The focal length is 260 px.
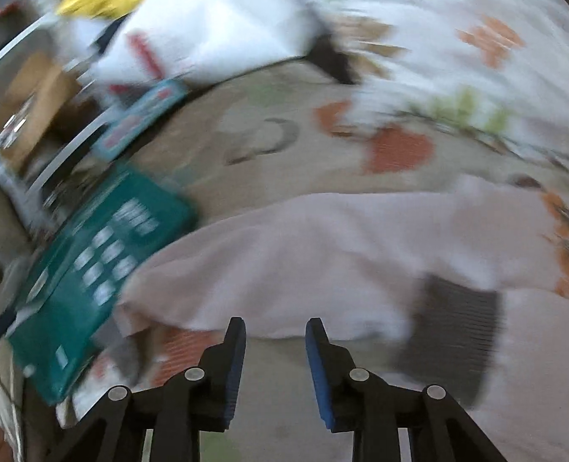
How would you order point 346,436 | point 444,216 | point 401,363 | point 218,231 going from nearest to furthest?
1. point 346,436
2. point 401,363
3. point 444,216
4. point 218,231

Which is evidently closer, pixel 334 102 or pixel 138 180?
pixel 138 180

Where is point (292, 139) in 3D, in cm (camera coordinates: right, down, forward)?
(1.2, -12.5, 33.8)

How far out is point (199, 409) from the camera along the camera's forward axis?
0.200ft

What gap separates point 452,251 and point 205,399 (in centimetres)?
19.2

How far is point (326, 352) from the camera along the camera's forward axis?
8.8 cm

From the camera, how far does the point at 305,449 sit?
11.4cm

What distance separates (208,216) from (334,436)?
25.3 centimetres

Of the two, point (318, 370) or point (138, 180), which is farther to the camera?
point (138, 180)

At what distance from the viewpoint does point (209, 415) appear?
0.059 metres

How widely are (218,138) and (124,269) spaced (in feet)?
0.927

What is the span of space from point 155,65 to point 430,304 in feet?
1.969

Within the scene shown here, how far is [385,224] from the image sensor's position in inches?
8.27

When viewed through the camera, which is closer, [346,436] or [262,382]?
[346,436]

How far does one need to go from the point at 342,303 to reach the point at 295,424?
0.092 meters

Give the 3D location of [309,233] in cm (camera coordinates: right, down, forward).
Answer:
(2.2, 0.2, 22.8)

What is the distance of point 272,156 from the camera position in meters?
0.328

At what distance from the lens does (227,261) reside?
22.0cm

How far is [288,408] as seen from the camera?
137 mm

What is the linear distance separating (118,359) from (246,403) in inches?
5.90

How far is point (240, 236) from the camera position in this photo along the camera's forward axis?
23.3cm

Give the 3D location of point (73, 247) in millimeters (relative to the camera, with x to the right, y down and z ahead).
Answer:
(-275, 13, 255)

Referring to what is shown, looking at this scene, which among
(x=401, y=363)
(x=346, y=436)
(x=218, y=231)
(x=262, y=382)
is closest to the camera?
(x=346, y=436)
